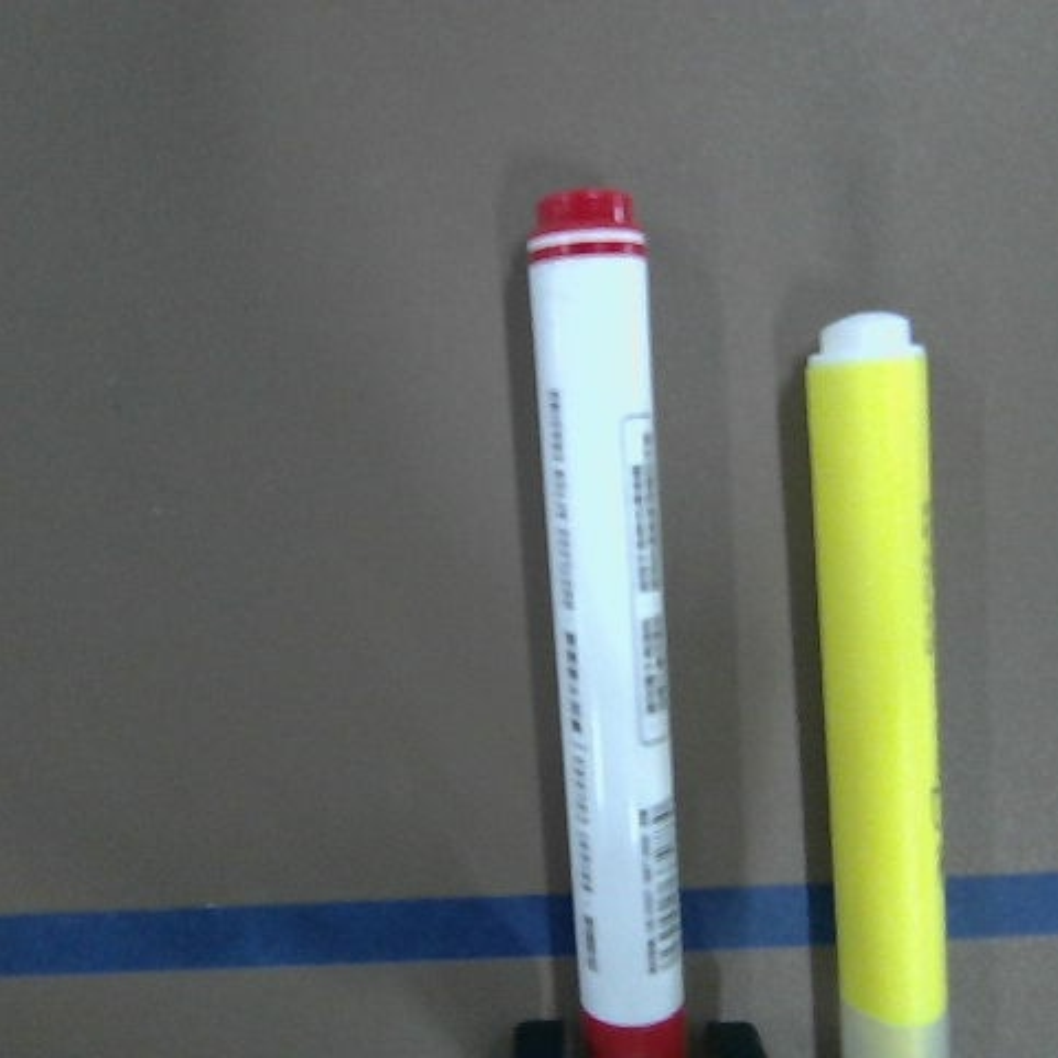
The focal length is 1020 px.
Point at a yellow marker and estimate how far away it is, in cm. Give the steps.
Location: (867, 391)
Opposite edges: (825, 688), (936, 684)
Apparent size = sqrt((936 - 825)**2 + (688 - 684)**2) = 111 px
Real size ~ 1.4 cm
Distance = focal length * real size / apparent size = 1020 * 1.4 / 111 = 12.9 cm
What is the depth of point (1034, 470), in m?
0.146
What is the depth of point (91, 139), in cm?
13.9
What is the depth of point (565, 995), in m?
0.156
